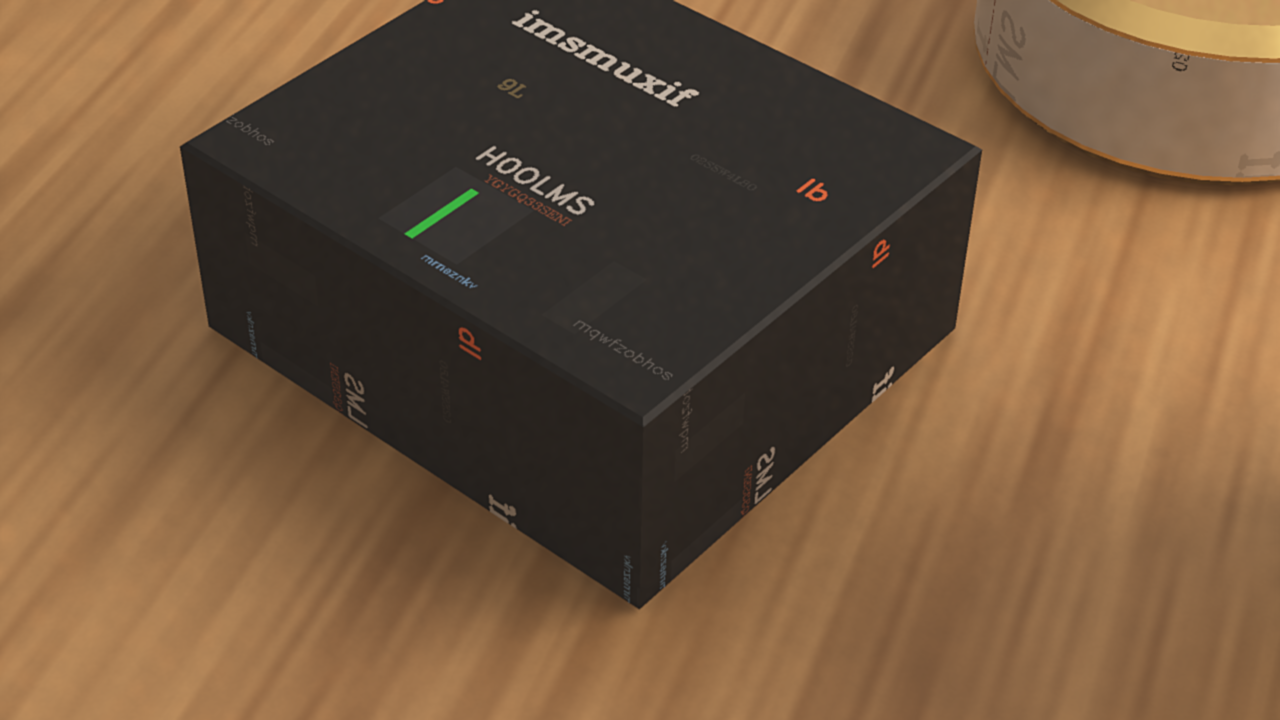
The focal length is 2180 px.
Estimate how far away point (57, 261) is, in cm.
38.0
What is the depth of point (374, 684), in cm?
31.3
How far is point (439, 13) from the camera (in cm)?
36.8
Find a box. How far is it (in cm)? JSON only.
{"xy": [584, 261], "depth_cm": 32.1}
